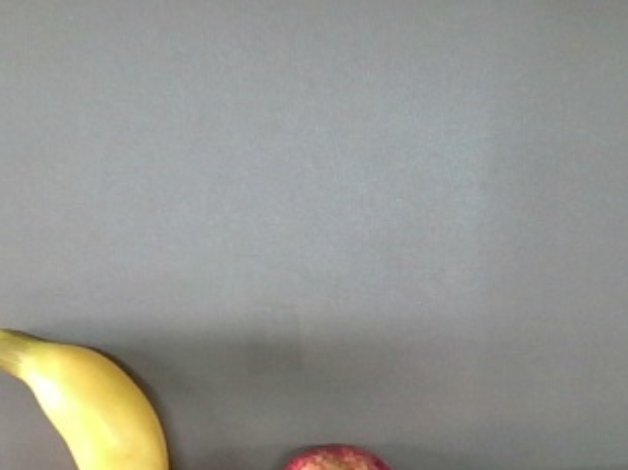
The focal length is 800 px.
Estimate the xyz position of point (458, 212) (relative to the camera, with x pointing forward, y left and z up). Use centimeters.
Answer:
(35.8, -6.2, 0.9)

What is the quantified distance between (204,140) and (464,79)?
0.12 m

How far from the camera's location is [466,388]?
0.36m

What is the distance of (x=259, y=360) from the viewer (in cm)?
35.0

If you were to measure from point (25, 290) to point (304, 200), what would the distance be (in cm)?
12.9

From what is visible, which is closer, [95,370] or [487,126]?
[95,370]

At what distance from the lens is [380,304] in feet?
1.16

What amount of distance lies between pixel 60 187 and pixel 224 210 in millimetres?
72

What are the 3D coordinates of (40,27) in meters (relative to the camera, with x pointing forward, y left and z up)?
(0.345, 0.118, 0.088)

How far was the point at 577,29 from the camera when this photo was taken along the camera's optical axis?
36.4 centimetres

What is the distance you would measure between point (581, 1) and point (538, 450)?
0.20 meters

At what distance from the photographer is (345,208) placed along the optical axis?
354 mm

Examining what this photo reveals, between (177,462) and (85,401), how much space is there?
5.7 cm

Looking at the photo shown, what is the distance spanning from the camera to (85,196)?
13.57 inches

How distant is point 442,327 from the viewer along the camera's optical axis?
0.36 metres

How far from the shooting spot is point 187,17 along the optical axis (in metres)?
0.35

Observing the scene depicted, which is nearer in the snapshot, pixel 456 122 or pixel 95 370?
pixel 95 370

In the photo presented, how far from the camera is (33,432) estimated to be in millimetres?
340

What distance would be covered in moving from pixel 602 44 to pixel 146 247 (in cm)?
21.4

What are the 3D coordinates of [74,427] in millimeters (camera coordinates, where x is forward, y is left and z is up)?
(313, 98, -79)
